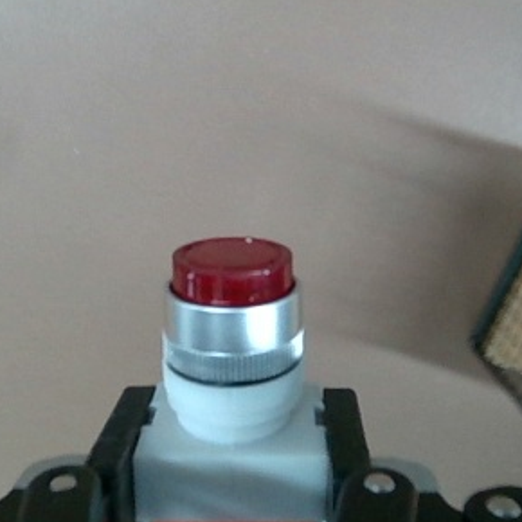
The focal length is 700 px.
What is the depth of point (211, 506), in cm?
13.0
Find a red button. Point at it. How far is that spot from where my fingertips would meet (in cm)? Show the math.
Where the fingertips would meet: pixel (237, 451), depth ≈ 16.4 cm
Red button: pixel (222, 270), depth ≈ 13.2 cm
Ahead = object depth - fingertip depth = 13.2 - 16.4 = -3.2 cm
Right of the fingertips ≈ -0.1 cm
Down from the fingertips ≈ -4.7 cm
Distance = √(ahead² + right² + down²) = √((-3.2)² + (-0.1)² + (-4.7)²) = 5.7 cm
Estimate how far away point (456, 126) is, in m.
0.502
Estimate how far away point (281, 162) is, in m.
0.498
